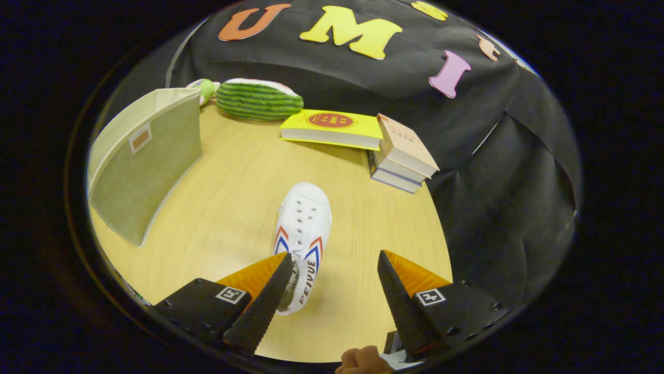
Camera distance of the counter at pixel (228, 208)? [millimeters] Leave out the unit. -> 231
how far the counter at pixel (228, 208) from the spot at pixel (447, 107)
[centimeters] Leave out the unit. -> 90.8
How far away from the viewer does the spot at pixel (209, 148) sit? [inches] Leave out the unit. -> 11.5
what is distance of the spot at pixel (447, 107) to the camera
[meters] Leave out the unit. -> 0.559
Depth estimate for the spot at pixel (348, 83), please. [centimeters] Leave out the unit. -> 53.7
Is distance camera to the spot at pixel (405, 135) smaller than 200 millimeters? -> no
